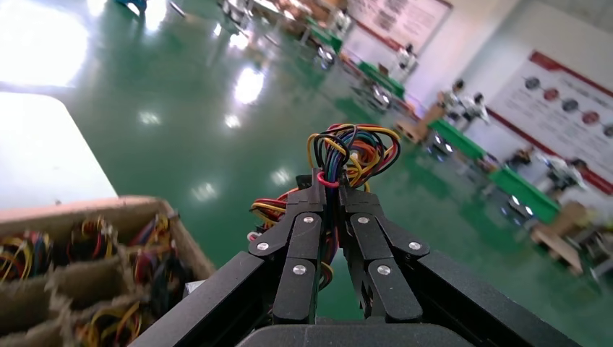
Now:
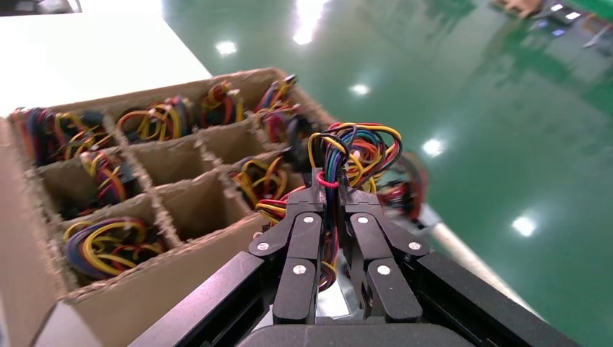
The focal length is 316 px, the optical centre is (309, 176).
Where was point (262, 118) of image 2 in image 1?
[133, 256]
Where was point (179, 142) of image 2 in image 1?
[24, 286]
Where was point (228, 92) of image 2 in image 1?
[100, 230]
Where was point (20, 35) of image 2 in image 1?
out of view
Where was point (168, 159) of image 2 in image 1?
[4, 307]
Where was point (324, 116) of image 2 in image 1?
[200, 256]
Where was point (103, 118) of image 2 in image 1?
out of view
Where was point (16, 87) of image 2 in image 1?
out of view
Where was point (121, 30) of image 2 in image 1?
[13, 119]
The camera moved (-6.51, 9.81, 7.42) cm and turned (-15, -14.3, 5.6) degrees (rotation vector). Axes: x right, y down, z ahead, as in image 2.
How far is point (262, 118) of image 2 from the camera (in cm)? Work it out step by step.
Match in image 1: (133, 256)
Lens distortion: small
Corrected for the turn = (133, 256) rotated by (15, 14.3, -5.6) degrees = (233, 179)
Disparity in y = 179 − 118 = 61 px
Pixels from centre = 179 − 176 = 3 px
Depth = (focal length × move down − pixels from centre × move ahead) ÷ disparity = (316 × 9.81 − 3 × 7.42) ÷ 61 = (3099.96 − 22.26) ÷ 61 = 3077.7 ÷ 61 = 50.5 cm
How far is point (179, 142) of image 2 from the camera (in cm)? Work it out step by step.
Match in image 1: (24, 286)
Lens distortion: small
Corrected for the turn = (24, 286) rotated by (15, 14.3, -5.6) degrees = (159, 207)
Disparity in y = 207 − 142 = 65 px
Pixels from centre = 207 − 176 = 31 px
Depth = (focal length × move down − pixels from centre × move ahead) ÷ disparity = (316 × 9.81 − 31 × 7.42) ÷ 65 = (3099.96 − 230.02) ÷ 65 = 2869.94 ÷ 65 = 44.2 cm
